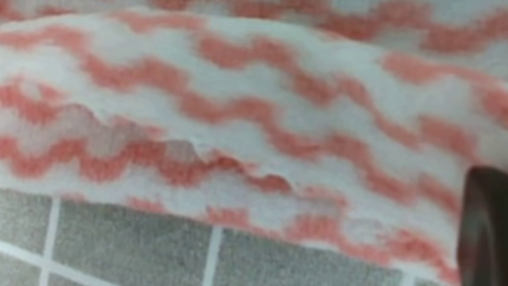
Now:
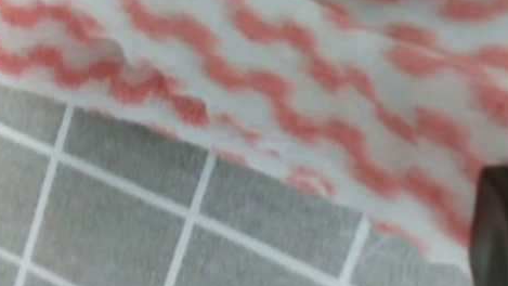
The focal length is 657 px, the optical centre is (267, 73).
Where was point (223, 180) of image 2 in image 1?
[229, 277]
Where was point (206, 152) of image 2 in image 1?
[206, 244]
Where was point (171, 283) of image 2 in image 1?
out of view
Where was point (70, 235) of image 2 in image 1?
out of view
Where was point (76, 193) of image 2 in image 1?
out of view
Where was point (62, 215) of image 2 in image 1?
out of view
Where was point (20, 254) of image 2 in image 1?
out of view
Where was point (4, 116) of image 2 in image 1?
out of view
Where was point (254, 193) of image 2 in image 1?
out of view
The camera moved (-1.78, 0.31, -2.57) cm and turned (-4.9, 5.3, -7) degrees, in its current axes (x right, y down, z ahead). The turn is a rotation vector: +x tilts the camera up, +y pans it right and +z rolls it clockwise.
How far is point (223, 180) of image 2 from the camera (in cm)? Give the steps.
Same point in image 1: (229, 277)
Lens distortion: small
With the camera's turn undone = (229, 277) rotated by (4.9, -5.3, 7) degrees = (148, 209)
Shift in x = 148 − 223 = -75 px
Pixels from centre = 148 − 267 = -119 px
Depth = (focal length × move right − pixels from centre × move ahead) / shift = (657 × (-1.78) − (-119) × (-2.57)) / (-75) = (-1169.46 − 305.83) / (-75) = -1475.29 / (-75) = 19.7 cm
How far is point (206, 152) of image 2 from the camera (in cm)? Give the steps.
Same point in image 1: (206, 244)
Lens distortion: small
With the camera's turn undone = (206, 244) rotated by (4.9, -5.3, 7) degrees = (129, 175)
Shift in x = 129 − 206 = -77 px
Pixels from centre = 129 − 267 = -138 px
Depth = (focal length × move right − pixels from centre × move ahead) / shift = (657 × (-1.78) − (-138) × (-2.57)) / (-77) = (-1169.46 − 354.66) / (-77) = -1524.12 / (-77) = 19.8 cm
